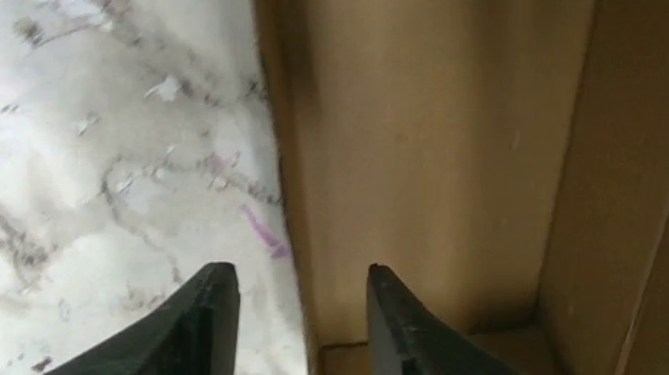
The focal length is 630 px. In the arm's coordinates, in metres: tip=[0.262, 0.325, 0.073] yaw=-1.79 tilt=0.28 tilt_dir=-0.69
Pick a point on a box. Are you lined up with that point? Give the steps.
Box: at (596, 46)
Where the gripper would land: (284, 160)
Error right in the image ~ 0.089 m
Error up in the image ~ 0.033 m
Image right, in the arm's axes = (cos(yaw), sin(yaw)) = (cos(-1.79), sin(-1.79)) = (-0.217, -0.976)
Image up, in the arm's axes = (-sin(yaw), cos(yaw)) = (0.976, -0.217)
Move = error right * image right + error up * image up = 0.089 * (-0.217, -0.976) + 0.033 * (0.976, -0.217) = (0.013, -0.094) m
New position = tip + move = (0.262, 0.325) + (0.013, -0.094) = (0.275, 0.231) m
Length of the move = sqrt(0.013**2 + (-0.094)**2) = 0.095 m
Lined up (within 0.02 m)? 0.095 >= 0.02, so no
